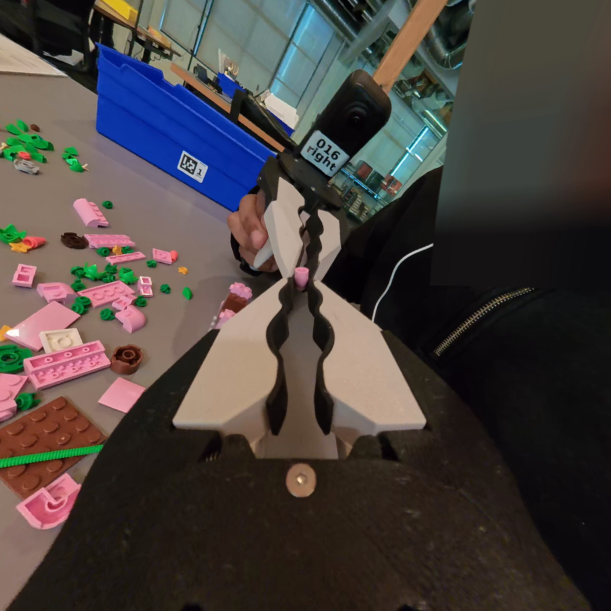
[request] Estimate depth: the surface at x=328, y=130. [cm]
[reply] 22.4 cm
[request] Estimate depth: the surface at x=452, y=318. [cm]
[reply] 22.9 cm
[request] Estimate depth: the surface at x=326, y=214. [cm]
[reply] 22.0 cm
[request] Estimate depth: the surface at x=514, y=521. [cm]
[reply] 4.8 cm
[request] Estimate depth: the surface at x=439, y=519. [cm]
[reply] 4.5 cm
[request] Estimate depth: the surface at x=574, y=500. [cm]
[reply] 14.4 cm
